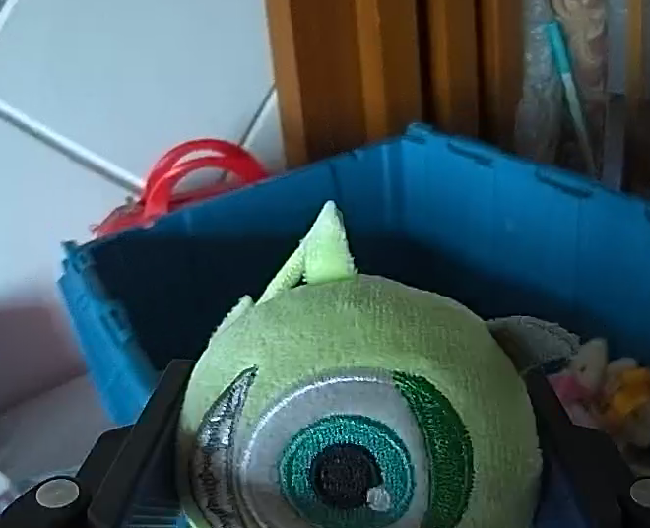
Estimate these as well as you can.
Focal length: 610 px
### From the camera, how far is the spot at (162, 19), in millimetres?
766 millimetres

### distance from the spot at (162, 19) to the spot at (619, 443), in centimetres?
75.1 centimetres

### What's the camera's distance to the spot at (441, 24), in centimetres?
89.8 centimetres

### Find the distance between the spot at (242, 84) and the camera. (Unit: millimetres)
881 millimetres

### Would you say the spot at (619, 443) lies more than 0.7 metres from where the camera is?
no

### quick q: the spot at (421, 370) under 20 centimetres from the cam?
yes

